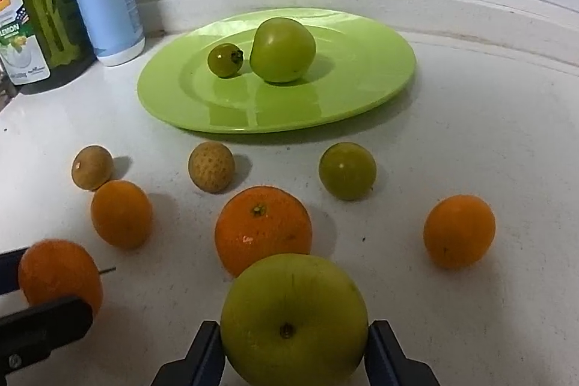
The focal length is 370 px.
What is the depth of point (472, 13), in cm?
30.2
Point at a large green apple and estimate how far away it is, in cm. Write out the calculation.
Position in the image: (294, 324)
Edge pixels: (220, 324), (367, 324)
Span in the image = 367 - 220 = 147 px
Physical span ≈ 4.4 cm
Distance from the camera = focal length · physical span / span in the image = 370 · 4.4 / 147 = 11.1 cm
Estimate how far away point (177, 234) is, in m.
0.186
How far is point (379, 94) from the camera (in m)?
0.221
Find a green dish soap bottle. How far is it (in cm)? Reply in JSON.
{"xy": [26, 18], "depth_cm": 25.7}
